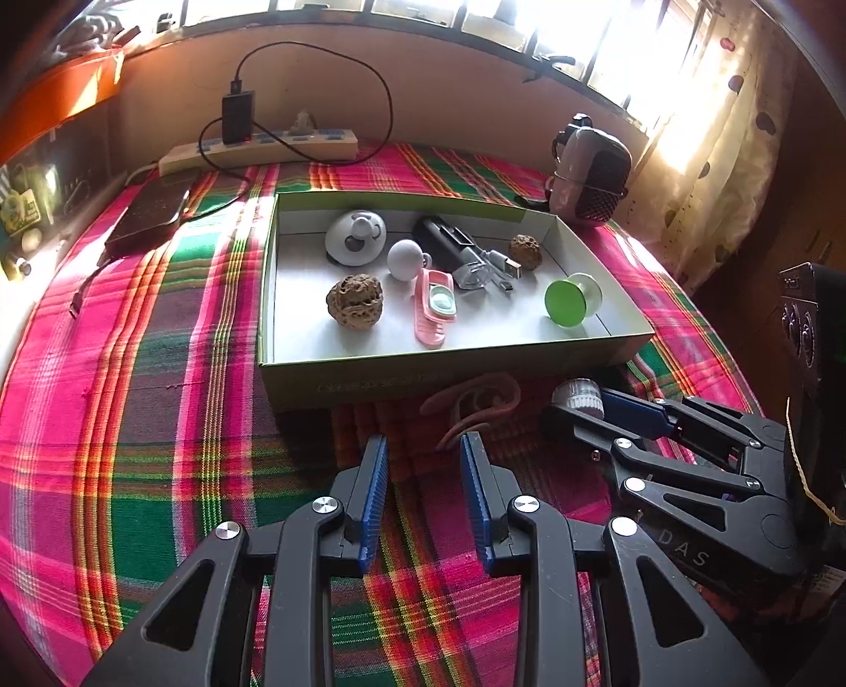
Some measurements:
Taking the top-left corner as the origin, which would have the maximum y pixel coordinate, the power strip at (327, 144) or the walnut at (353, 302)?
the walnut

If the screen darkens row by row starting at the top, which of the walnut at (353, 302) or the power strip at (327, 144) goes dark first?
the power strip

